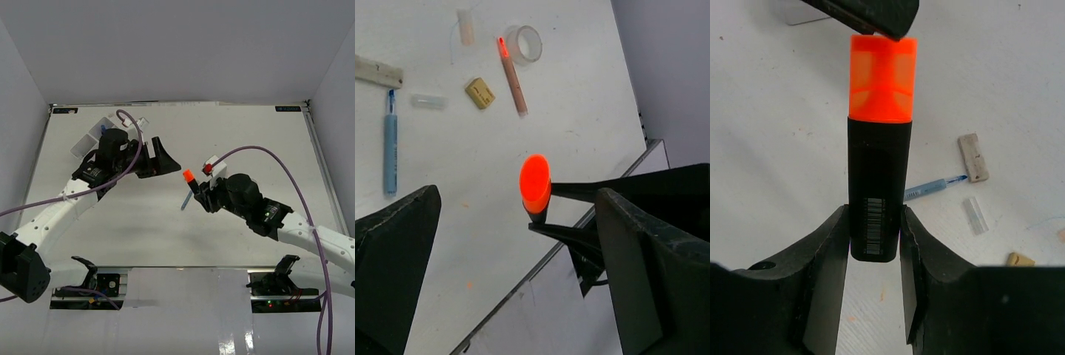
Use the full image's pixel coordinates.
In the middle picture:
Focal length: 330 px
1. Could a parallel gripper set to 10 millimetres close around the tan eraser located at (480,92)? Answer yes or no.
no
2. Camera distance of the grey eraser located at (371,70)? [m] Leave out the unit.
0.307
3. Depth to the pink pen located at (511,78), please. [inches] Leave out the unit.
17.2
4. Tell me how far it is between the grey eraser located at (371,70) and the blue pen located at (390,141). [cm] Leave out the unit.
6.9
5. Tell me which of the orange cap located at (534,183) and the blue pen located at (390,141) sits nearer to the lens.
orange cap
